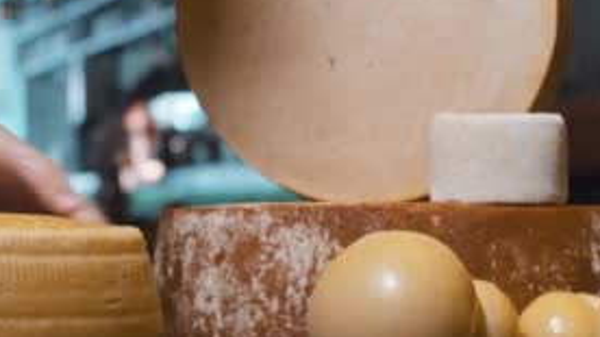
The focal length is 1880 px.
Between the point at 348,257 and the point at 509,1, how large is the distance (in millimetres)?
339

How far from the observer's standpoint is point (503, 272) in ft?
4.28

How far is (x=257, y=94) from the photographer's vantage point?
1454 millimetres

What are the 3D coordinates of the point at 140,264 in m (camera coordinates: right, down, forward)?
(-0.09, 0.05, 1.02)

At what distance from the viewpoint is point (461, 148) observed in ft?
4.28

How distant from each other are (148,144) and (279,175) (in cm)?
949

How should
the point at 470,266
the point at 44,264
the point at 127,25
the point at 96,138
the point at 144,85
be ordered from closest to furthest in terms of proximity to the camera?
the point at 44,264
the point at 470,266
the point at 96,138
the point at 144,85
the point at 127,25

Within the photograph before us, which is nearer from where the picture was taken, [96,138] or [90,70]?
[96,138]

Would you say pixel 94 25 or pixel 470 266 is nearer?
pixel 470 266

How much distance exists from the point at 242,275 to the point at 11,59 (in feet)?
93.8

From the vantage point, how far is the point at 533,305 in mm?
1261

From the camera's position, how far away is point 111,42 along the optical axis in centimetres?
1998

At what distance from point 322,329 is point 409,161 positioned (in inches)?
11.6

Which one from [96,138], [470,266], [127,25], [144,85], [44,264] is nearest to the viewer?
[44,264]

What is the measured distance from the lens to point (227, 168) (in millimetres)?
11075

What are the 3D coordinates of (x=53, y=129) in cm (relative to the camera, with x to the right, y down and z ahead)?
(-360, -57, 2728)

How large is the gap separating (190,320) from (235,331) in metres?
0.04

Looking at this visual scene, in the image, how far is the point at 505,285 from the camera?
130 cm

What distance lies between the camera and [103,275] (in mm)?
988

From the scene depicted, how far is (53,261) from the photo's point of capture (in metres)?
0.96

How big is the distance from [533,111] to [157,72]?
1324 cm

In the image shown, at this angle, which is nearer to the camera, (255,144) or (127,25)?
(255,144)

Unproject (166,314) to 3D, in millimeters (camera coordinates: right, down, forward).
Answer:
(-100, 109, 1409)
